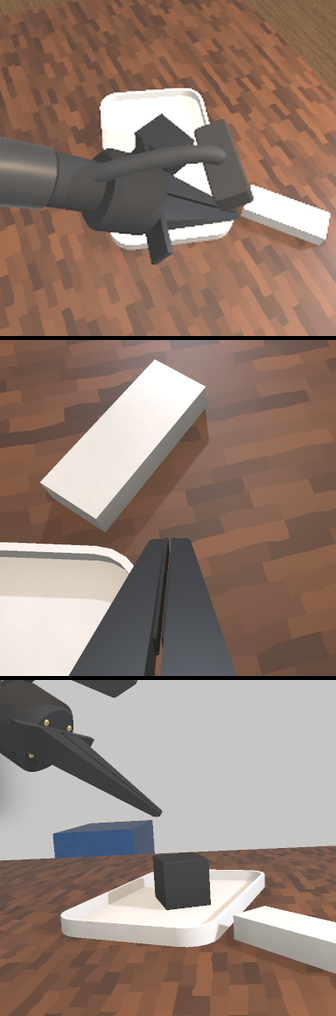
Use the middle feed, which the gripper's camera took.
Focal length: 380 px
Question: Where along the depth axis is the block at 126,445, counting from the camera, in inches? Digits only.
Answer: 9.3

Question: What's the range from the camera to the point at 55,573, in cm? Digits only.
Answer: 23.0

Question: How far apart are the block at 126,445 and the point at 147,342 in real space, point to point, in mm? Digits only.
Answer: 110

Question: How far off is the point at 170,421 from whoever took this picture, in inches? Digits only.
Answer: 9.5

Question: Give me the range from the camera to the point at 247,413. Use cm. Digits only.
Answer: 26.8

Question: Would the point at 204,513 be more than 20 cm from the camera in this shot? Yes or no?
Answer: Yes.

